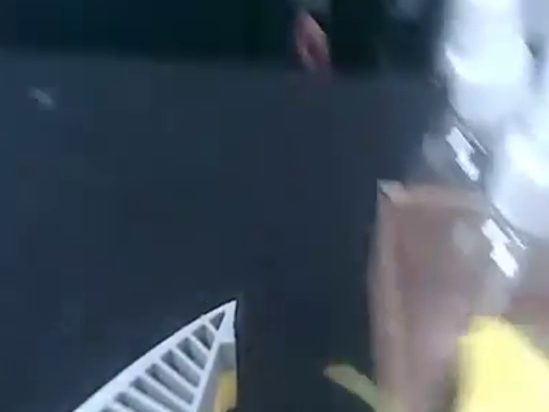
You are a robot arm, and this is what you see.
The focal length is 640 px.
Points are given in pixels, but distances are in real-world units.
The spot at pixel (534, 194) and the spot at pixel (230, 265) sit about 15.6 cm from each other.
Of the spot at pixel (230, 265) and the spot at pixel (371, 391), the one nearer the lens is the spot at pixel (371, 391).
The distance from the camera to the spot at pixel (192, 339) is 11.6 cm.
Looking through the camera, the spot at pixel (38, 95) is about 39.1 cm away.
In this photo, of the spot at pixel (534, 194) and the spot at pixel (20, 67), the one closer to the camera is the spot at pixel (534, 194).
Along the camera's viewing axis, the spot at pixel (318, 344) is 25.6 cm out.
